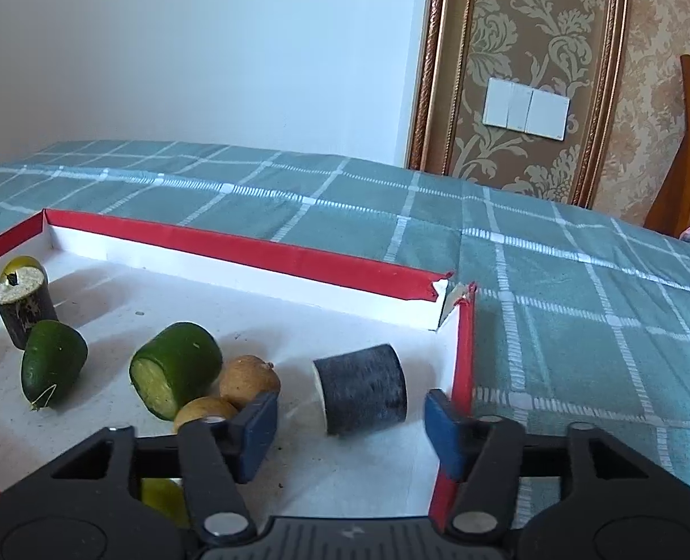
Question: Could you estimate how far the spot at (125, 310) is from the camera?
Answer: roughly 22.4 cm

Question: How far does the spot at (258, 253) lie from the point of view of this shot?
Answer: roughly 24.2 cm

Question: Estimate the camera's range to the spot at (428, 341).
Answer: roughly 22.4 cm

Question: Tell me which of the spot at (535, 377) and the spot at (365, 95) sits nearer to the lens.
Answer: the spot at (535, 377)

